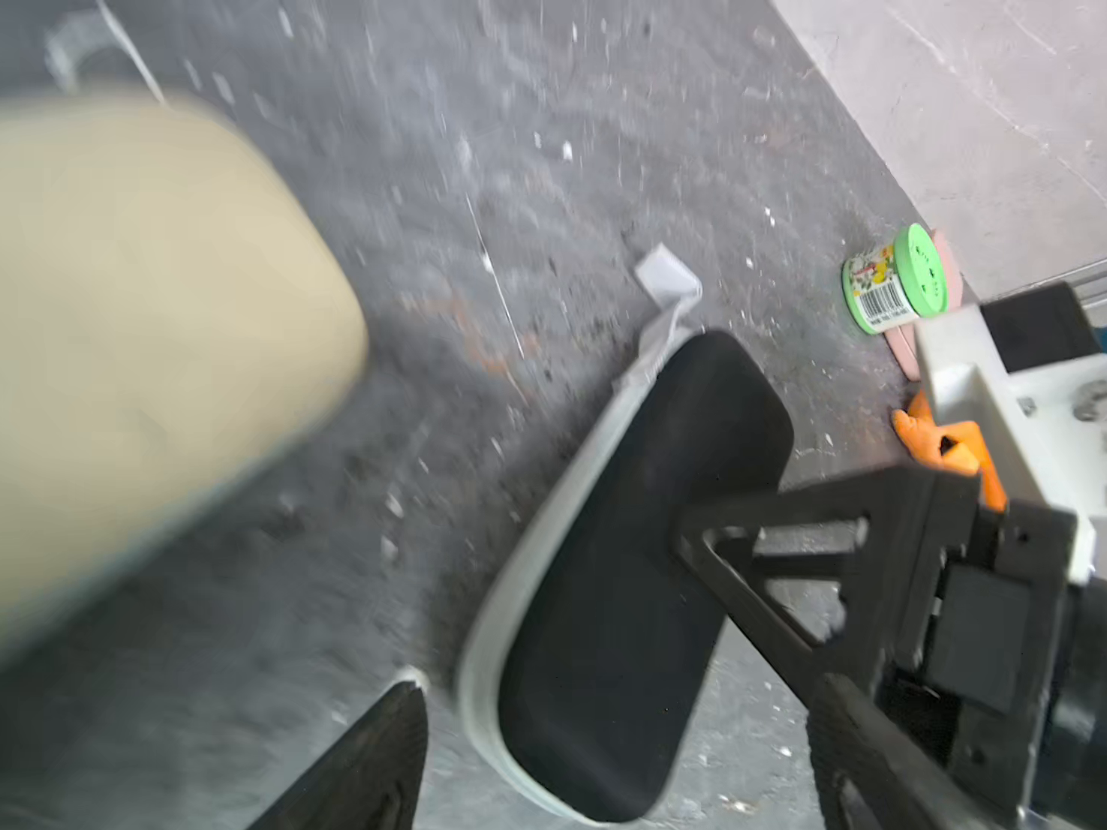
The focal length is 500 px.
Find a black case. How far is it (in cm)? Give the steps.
Location: (602, 546)
Edge pixels: (533, 801), (710, 330)
Span in the image = √((710 − 533)² + (801 − 330)²) = 503 px
True span ≈ 16.8 cm
Depth = focal length × true span ÷ span in the image = 500 × 16.8 ÷ 503 = 16.7 cm
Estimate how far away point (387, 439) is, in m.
0.163
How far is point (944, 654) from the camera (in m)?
0.113
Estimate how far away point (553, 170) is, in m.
0.232
